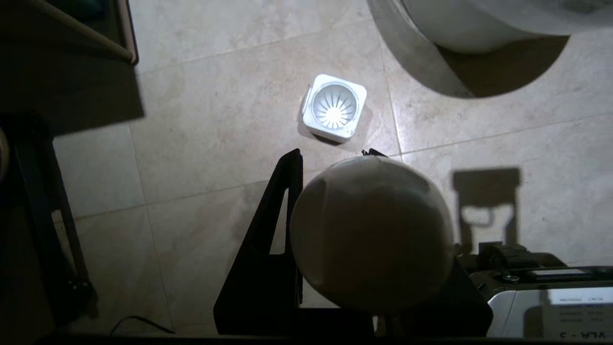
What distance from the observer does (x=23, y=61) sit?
29.63 inches

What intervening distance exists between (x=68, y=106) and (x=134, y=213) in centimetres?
30.8

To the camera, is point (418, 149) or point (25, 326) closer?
point (418, 149)

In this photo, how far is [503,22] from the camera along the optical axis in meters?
0.46

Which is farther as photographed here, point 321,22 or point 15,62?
point 15,62

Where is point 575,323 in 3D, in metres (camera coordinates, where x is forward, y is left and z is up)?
(0.434, -0.380, -0.212)

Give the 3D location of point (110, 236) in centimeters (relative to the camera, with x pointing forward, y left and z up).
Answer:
(75.1, 48.0, -15.3)

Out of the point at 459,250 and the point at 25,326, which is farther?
the point at 25,326

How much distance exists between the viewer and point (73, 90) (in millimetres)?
744

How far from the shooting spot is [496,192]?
2.224 ft

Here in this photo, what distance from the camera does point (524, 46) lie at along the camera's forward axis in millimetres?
663

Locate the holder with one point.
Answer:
(334, 108)

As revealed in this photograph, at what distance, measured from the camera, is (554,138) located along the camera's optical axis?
66.5 cm

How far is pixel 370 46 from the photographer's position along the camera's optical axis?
0.69m

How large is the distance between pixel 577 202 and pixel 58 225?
121.0 centimetres

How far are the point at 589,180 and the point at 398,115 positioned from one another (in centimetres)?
43.3

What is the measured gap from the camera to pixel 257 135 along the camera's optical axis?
0.71 metres

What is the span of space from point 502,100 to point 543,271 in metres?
0.37
